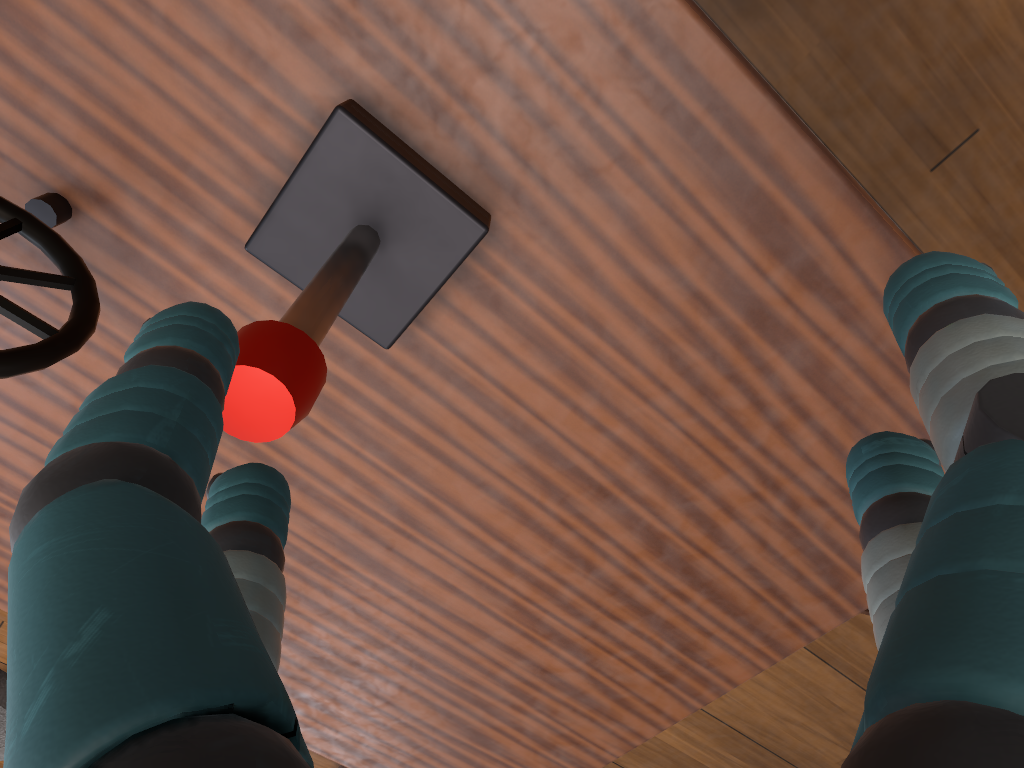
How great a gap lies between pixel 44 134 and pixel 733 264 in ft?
2.65

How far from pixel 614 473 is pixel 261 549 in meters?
0.86

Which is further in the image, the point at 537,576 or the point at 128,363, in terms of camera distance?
the point at 537,576

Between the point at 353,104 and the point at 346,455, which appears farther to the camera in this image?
the point at 346,455

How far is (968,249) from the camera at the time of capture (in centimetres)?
157.9

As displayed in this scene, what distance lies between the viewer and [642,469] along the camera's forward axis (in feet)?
3.12

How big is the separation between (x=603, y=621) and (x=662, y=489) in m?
0.30

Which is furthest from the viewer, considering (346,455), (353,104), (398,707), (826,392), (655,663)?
(398,707)

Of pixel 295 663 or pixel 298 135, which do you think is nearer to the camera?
pixel 298 135

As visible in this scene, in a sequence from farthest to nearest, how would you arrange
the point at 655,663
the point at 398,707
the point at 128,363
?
the point at 398,707, the point at 655,663, the point at 128,363

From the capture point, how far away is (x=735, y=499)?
0.97 metres

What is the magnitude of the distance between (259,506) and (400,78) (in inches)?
26.45

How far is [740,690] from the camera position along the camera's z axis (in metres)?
2.44

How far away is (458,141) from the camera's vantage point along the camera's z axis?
72.7 cm

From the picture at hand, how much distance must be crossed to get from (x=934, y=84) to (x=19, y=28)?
1.61m

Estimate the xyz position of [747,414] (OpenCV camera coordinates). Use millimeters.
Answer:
(324, 42, 899)

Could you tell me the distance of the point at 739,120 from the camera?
2.329 feet

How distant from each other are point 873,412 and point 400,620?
81.3cm

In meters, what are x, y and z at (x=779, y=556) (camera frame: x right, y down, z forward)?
(0.422, 0.272, 1.031)

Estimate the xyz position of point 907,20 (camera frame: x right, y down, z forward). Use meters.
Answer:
(0.812, -0.747, 1.342)

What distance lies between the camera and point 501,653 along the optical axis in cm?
116.3

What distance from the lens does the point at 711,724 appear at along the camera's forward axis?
2.55 m

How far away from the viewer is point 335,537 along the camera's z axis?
3.384 feet
